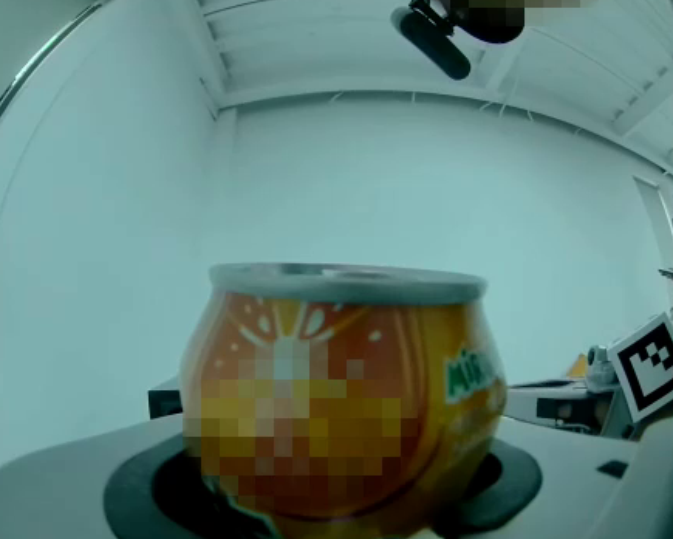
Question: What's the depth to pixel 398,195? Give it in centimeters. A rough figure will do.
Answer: That's 132 cm.

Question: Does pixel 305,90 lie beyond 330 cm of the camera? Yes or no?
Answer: no

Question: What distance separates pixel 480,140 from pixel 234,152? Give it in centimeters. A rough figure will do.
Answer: My estimate is 170 cm.

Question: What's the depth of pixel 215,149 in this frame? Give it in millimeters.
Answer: The depth is 1333 mm.

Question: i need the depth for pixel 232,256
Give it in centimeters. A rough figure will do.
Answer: I'd estimate 121 cm.

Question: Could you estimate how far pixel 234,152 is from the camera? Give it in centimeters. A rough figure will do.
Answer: Around 138 cm.

